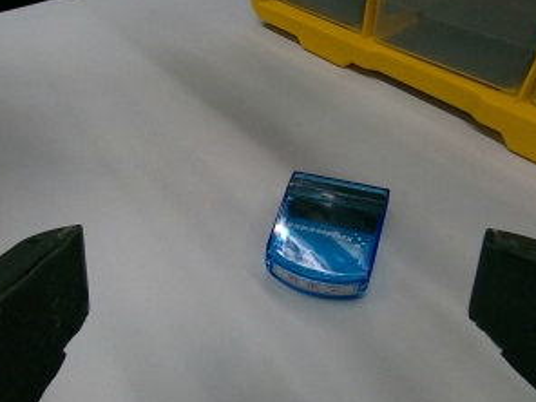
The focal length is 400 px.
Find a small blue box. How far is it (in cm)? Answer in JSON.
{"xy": [326, 236], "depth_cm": 17.8}
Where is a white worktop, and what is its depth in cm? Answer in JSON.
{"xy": [82, 127], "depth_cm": 29.3}
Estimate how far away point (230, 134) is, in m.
0.27
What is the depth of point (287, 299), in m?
0.18
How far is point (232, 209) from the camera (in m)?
0.22
